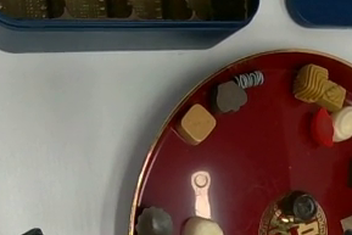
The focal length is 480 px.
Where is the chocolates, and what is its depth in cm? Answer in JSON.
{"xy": [343, 122], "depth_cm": 41.7}
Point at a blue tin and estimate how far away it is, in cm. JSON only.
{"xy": [110, 32], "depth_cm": 30.1}
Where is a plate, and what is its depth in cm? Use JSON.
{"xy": [262, 150], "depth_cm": 39.7}
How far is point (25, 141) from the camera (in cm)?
32.5
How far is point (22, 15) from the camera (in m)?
0.320
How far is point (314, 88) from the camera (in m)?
0.390
